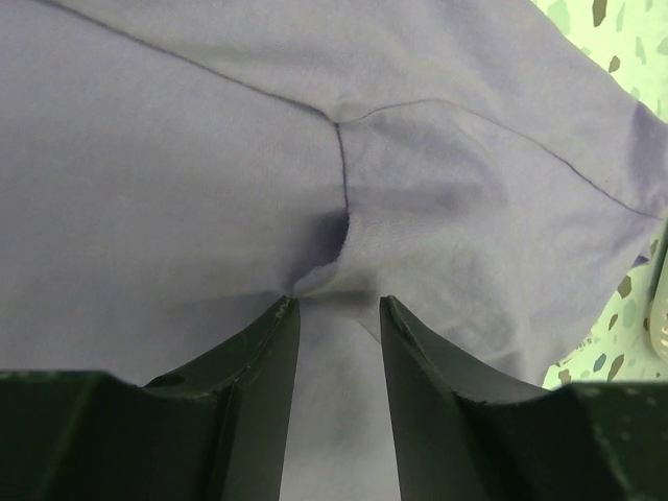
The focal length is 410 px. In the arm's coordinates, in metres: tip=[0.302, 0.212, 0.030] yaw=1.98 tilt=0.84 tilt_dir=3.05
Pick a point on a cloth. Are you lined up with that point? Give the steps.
Cloth: at (210, 159)
Where the gripper would land if it went straight down: (325, 299)
Offset right in the picture ~ -0.040 m
Offset up in the picture ~ 0.052 m
Picture right, in the arm's axes = (cos(yaw), sin(yaw)) = (cos(1.98), sin(1.98)) = (-0.398, 0.917)
Picture up, in the arm's axes = (-sin(yaw), cos(yaw)) = (-0.917, -0.398)
Move = offset right * picture right + offset up * picture up = -0.040 * (-0.398, 0.917) + 0.052 * (-0.917, -0.398) = (-0.032, -0.057) m
Target = tip + move = (0.302, 0.212) + (-0.032, -0.057) = (0.270, 0.155) m
Distance to move = sqrt((-0.032)**2 + (-0.057)**2) = 0.065 m
Lined up (within 0.02 m)? 0.065 >= 0.02, so no
